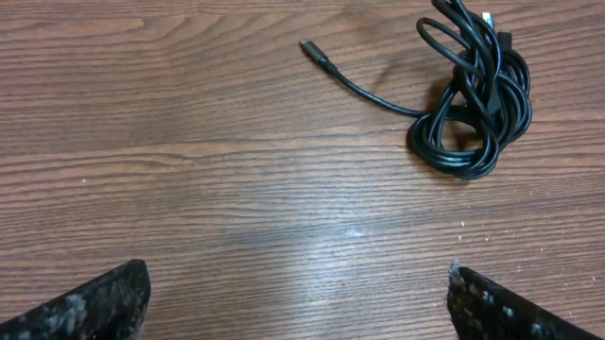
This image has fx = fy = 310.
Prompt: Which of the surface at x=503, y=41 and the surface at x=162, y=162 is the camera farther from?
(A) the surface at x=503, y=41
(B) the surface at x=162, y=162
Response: A

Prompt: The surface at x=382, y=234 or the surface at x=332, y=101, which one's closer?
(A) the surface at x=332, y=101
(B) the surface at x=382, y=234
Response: B

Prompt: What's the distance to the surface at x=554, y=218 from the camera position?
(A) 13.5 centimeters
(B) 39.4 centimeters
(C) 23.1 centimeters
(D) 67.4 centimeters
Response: C

